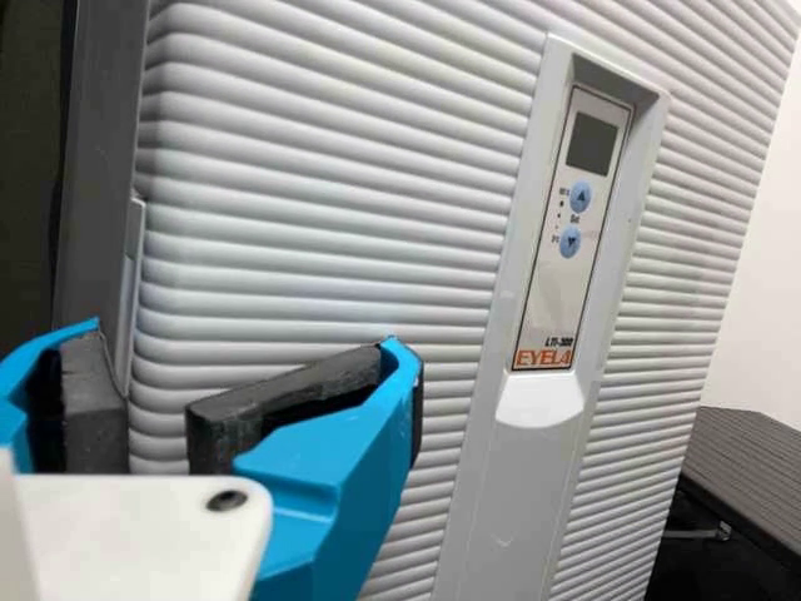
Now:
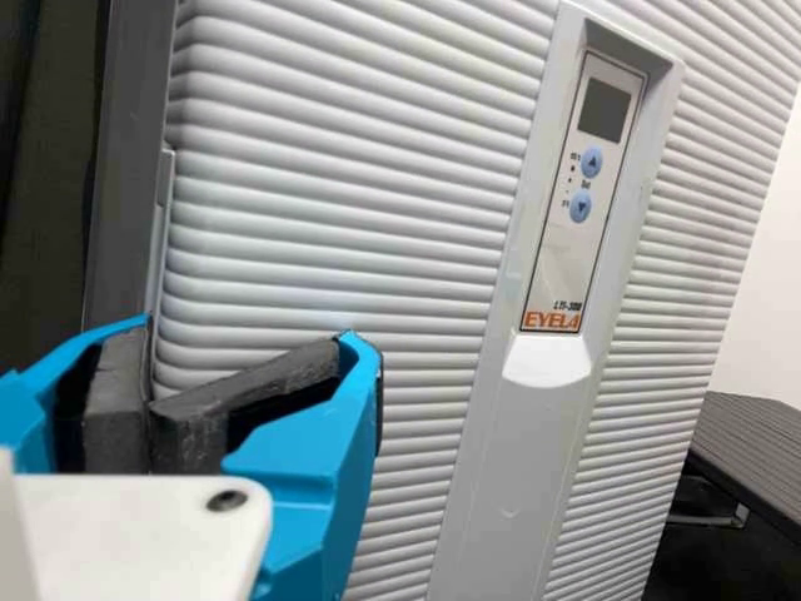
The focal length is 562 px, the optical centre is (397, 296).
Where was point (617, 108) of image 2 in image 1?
[605, 140]
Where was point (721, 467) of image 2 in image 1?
[711, 491]
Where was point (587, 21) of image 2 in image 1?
[574, 56]
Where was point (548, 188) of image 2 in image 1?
[538, 226]
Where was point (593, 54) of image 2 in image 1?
[580, 88]
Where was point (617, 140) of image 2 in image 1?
[605, 173]
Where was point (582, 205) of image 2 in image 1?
[572, 240]
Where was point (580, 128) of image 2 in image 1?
[568, 163]
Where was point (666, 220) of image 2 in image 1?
[654, 251]
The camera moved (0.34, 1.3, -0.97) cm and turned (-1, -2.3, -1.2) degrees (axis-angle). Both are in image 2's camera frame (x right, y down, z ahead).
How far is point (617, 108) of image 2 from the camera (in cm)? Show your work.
Match in image 1: (605, 140)
Lens distortion: small
Without the rotation = (605, 140) rotated by (1, 2.3, 1.2) degrees = (636, 132)
Disparity in y = 132 - 108 = 24 px
Pixels from centre = 132 - 296 = -164 px
Depth = (focal length * move down - pixels from centre * move ahead) / disparity = (562 * 1.3 - (-164) * (-0.97)) / 24 = (730.6 - 159.08) / 24 = 571.52 / 24 = 23.8 cm
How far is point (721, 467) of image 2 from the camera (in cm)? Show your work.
Match in image 1: (711, 491)
Lens distortion: small
Without the rotation = (711, 491) rotated by (1, 2.3, 1.2) degrees = (735, 491)
Disparity in y = 491 - 467 = 24 px
Pixels from centre = 491 - 296 = 195 px
Depth = (focal length * move down - pixels from centre * move ahead) / disparity = (562 * 1.3 - 195 * (-0.97)) / 24 = (730.6 - (-189.15)) / 24 = 919.75 / 24 = 38.3 cm
